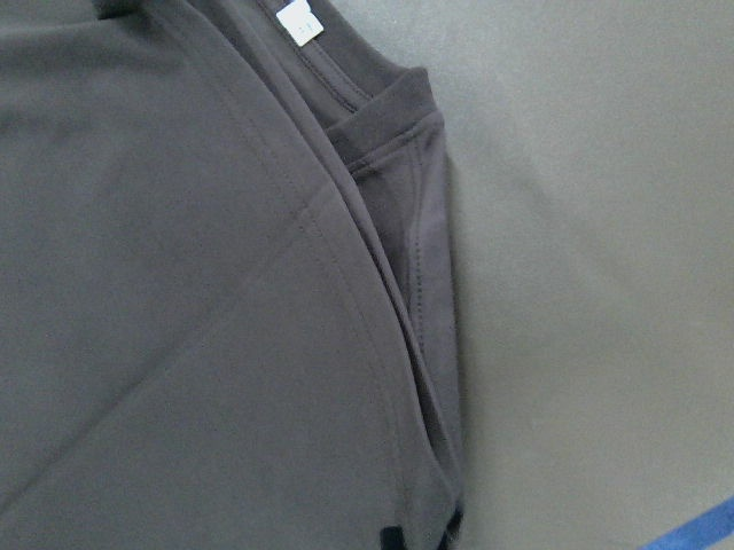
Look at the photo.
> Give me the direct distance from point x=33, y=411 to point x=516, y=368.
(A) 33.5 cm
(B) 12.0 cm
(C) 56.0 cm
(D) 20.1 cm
D
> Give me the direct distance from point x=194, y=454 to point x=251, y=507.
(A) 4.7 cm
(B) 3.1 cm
B
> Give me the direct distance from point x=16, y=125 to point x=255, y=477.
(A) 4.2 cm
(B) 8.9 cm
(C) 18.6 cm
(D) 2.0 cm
C
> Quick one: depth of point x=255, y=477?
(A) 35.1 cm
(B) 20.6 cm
B
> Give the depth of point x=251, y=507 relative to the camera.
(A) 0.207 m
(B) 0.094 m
A
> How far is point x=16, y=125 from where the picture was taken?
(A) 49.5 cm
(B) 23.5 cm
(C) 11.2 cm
B
